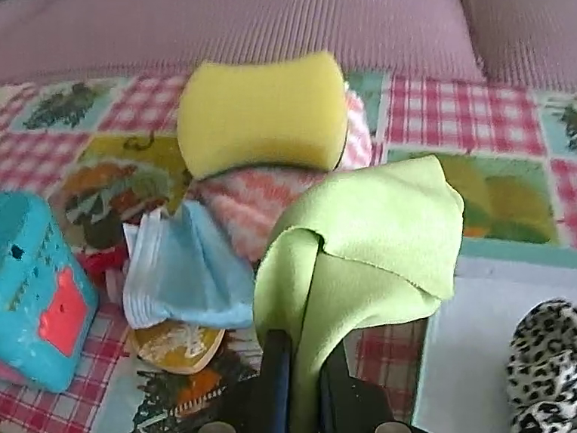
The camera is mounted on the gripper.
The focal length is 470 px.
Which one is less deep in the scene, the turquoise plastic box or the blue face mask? the turquoise plastic box
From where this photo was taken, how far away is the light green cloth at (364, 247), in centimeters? around 12.7 cm
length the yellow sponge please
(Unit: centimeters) around 9.7 cm
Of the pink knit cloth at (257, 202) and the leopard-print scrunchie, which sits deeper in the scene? the pink knit cloth
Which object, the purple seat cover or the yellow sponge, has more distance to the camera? the purple seat cover
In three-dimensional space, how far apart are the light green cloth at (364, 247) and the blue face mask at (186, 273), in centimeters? around 12.7 cm
